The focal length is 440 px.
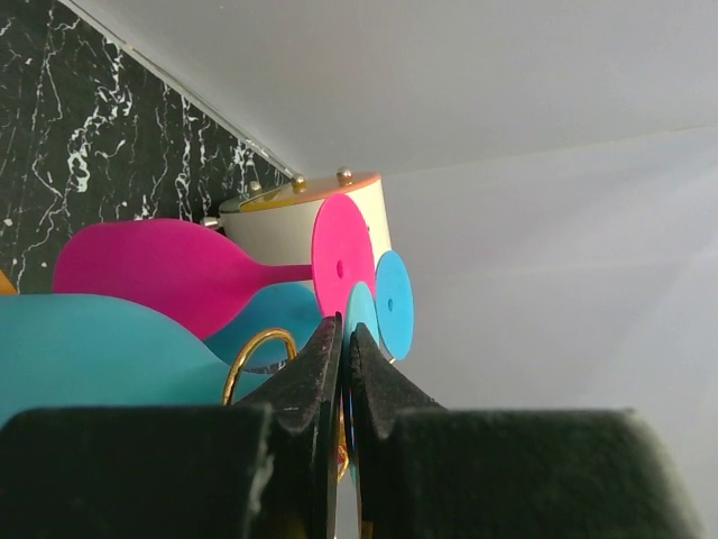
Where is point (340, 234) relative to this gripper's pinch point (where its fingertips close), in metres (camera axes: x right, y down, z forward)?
(-0.003, -0.038, 0.069)

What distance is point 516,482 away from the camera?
30 mm

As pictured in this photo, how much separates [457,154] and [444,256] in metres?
0.210

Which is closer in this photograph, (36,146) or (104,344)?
(104,344)

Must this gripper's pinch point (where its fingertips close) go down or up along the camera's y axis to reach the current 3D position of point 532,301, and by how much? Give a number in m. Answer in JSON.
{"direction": "down", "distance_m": 0.035}

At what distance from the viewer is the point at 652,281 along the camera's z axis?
0.740 m

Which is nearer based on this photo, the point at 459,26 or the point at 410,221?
the point at 459,26

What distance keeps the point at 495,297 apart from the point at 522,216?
170 millimetres

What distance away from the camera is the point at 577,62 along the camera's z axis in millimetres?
639

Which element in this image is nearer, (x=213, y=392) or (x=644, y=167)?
(x=213, y=392)

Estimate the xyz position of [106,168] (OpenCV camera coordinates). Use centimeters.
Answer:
(-28.0, -11.9, 49.8)

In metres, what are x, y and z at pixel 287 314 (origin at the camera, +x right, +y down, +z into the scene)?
(-0.046, 0.031, 0.318)

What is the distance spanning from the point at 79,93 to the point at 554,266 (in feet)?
2.555

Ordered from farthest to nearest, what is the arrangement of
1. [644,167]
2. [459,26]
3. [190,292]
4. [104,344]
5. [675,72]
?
[644,167] > [675,72] > [459,26] > [190,292] > [104,344]

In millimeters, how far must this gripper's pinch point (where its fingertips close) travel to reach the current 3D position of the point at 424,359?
751

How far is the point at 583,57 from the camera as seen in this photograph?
0.628 m

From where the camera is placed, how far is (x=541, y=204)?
0.853m

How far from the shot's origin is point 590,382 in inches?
29.26

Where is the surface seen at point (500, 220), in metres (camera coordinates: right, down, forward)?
(0.300, -0.104, 0.877)

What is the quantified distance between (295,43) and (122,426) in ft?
2.140

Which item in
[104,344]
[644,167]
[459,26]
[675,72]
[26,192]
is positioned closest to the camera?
[104,344]

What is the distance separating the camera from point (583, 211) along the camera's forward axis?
0.818 m

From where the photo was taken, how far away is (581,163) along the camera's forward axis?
33.25 inches

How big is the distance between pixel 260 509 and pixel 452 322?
86.0 centimetres

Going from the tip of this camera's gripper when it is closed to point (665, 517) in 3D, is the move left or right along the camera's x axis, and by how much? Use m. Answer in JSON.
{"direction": "right", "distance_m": 0.023}

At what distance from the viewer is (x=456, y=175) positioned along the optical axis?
0.936 metres

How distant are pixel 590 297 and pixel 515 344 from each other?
155 millimetres
